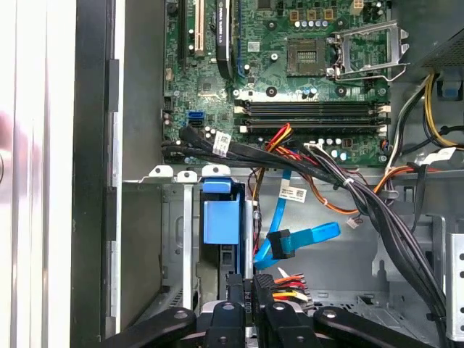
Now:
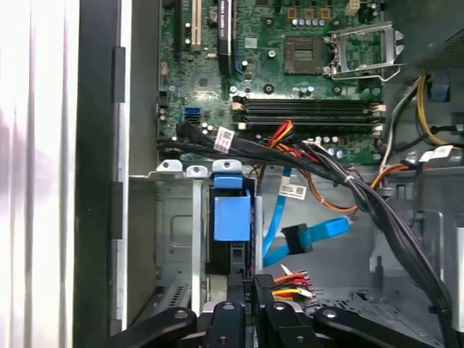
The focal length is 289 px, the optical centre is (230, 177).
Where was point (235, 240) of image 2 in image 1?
[224, 243]
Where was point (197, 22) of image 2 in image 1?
[200, 28]
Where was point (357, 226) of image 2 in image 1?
[364, 229]
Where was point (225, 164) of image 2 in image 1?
[214, 169]
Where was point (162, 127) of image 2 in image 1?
[167, 131]
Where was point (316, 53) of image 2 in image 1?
[319, 54]
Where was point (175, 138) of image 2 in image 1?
[179, 141]
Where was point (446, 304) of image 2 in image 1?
[444, 312]
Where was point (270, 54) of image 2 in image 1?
[273, 57]
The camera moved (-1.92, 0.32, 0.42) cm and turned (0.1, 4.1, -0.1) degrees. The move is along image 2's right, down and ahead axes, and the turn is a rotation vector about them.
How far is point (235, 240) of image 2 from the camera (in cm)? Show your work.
Same point in image 1: (224, 243)
Lens distortion: small
With the camera's turn undone = (224, 243) rotated by (-0.1, -4.1, 0.1) degrees = (203, 244)
Disparity in x = 203 − 235 = -32 px
Pixels from centre = 203 − 230 = -27 px
Depth = (focal length × move right − pixels from centre × move ahead) ÷ disparity = (289 × (-1.92) − (-27) × 0.42) ÷ (-32) = (-554.88 − (-11.34)) ÷ (-32) = -543.54 ÷ (-32) = 17.0 cm
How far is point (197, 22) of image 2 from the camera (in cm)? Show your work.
Same point in image 1: (200, 28)
Lens distortion: small
With the camera's turn undone = (200, 28) rotated by (-0.1, -4.1, 0.1) degrees = (179, 27)
Disparity in x = 179 − 197 = -18 px
Pixels from centre = 179 − 230 = -51 px
Depth = (focal length × move right − pixels from centre × move ahead) ÷ disparity = (289 × (-1.92) − (-51) × 0.42) ÷ (-18) = (-554.88 − (-21.42)) ÷ (-18) = -533.46 ÷ (-18) = 29.6 cm
